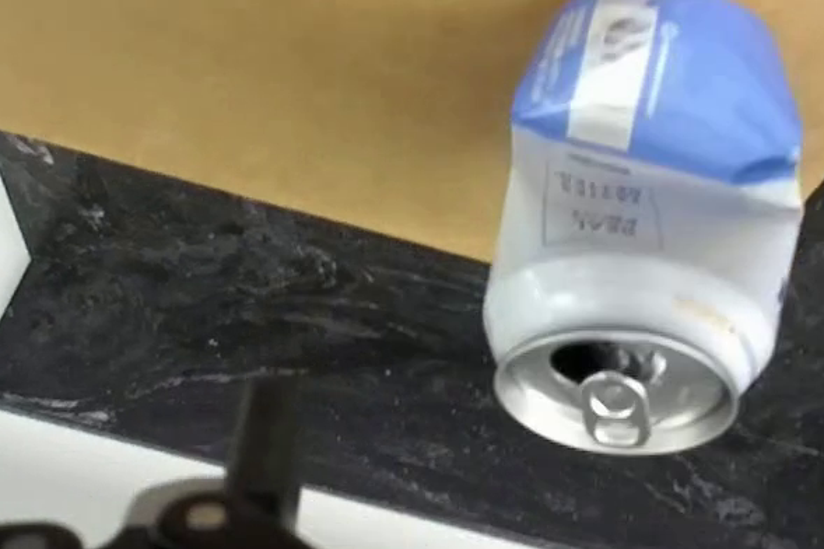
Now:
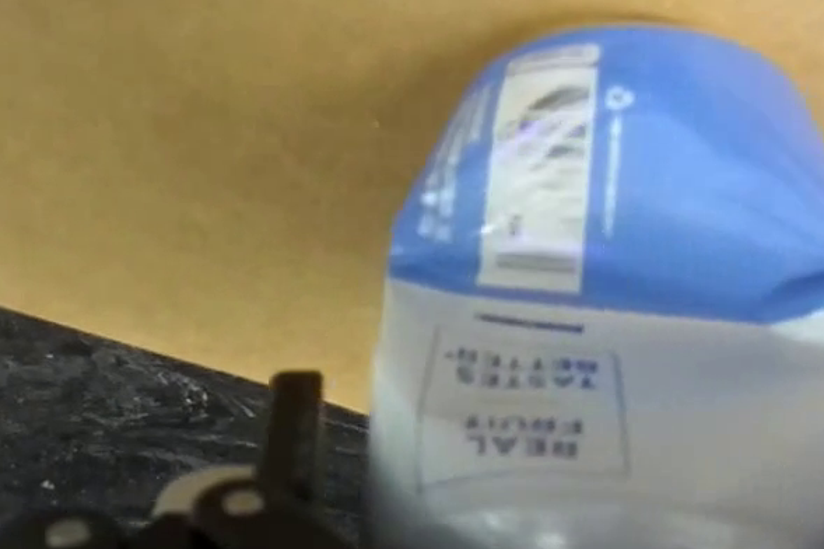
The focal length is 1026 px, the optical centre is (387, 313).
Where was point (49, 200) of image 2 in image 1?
[219, 98]
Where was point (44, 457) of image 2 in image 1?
[209, 321]
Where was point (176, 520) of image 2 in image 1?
on the gripper
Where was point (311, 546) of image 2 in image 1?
on the gripper
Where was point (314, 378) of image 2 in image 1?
on the gripper
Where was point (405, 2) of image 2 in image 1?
out of view
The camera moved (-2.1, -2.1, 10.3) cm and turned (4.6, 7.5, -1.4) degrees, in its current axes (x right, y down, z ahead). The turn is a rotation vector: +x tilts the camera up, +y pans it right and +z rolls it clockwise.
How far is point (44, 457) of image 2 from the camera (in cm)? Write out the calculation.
Same point in image 1: (209, 321)
Lens distortion: small
Corrected for the turn = (209, 321) rotated by (-4.6, -7.5, 1.4) degrees = (64, 399)
Shift in y = 399 - 457 = -58 px
Pixels from centre = 399 - 313 = 86 px
Depth = (focal length * move down - pixels from centre * move ahead) / shift = (1026 * (-2.1) - 86 * 10.3) / (-58) = (-2154.6 - 885.8) / (-58) = -3040.4 / (-58) = 52.4 cm
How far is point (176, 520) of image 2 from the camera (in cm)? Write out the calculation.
Same point in image 1: it moves with the camera, so can't triangulate
Depth by eye: about 12.2 cm
